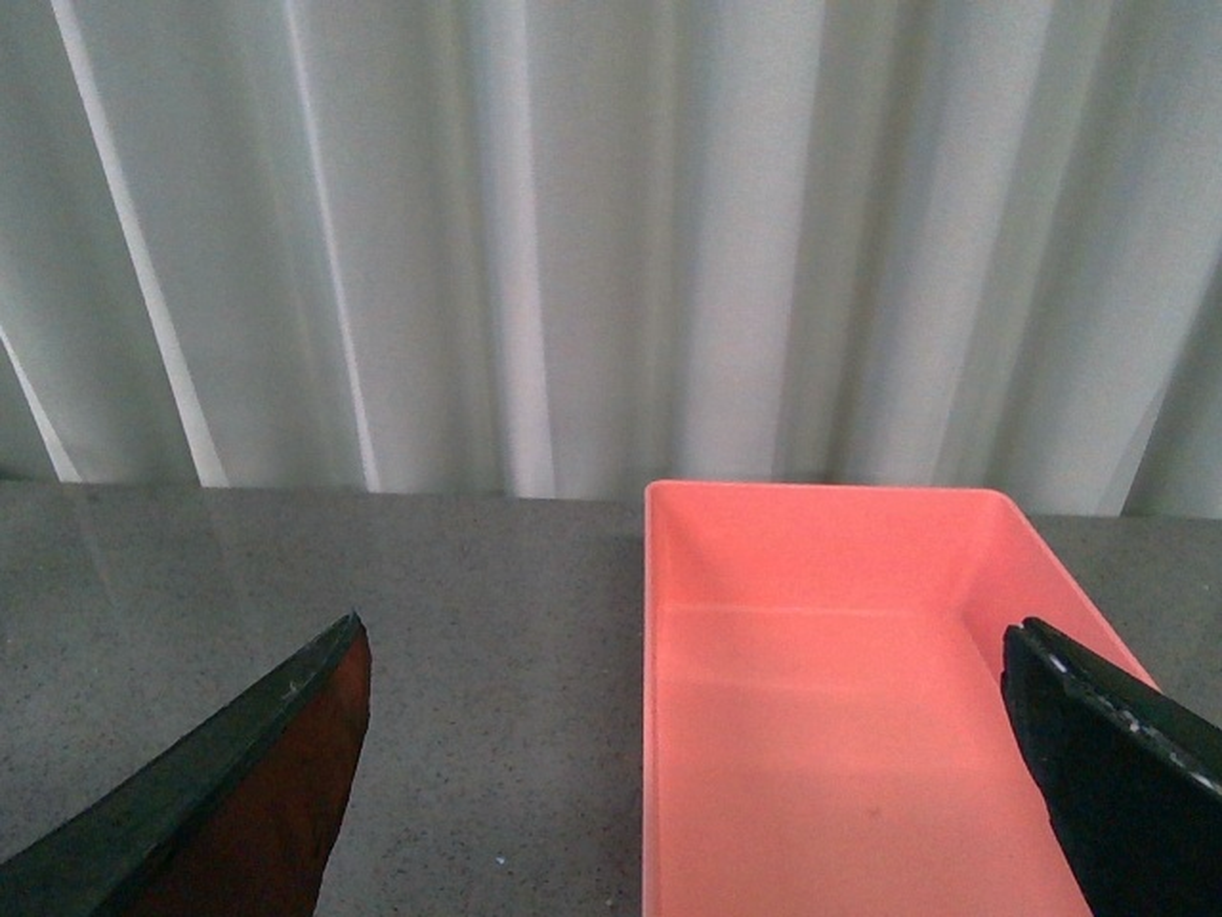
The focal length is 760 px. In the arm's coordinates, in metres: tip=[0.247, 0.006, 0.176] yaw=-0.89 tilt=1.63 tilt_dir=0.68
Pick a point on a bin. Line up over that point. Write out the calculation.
Bin: at (841, 726)
Spot straight below the gripper: below the picture
Gap right in the picture: about 0.127 m
Gap up in the picture: about 0.264 m
Picture right, in the arm's axes = (cos(yaw), sin(yaw)) = (cos(-0.89), sin(-0.89)) = (0.629, -0.777)
Picture up, in the arm's axes = (-sin(yaw), cos(yaw)) = (0.777, 0.629)
Move = gap right * picture right + gap up * picture up = 0.127 * (0.629, -0.777) + 0.264 * (0.777, 0.629) = (0.285, 0.067) m
Goal = tip + move = (0.247, 0.006) + (0.285, 0.067) = (0.532, 0.073) m
Distance to move = sqrt(0.285^2 + 0.067^2) = 0.293 m
Lined up before moving (within 0.02 m)? 0.293 >= 0.02, so no
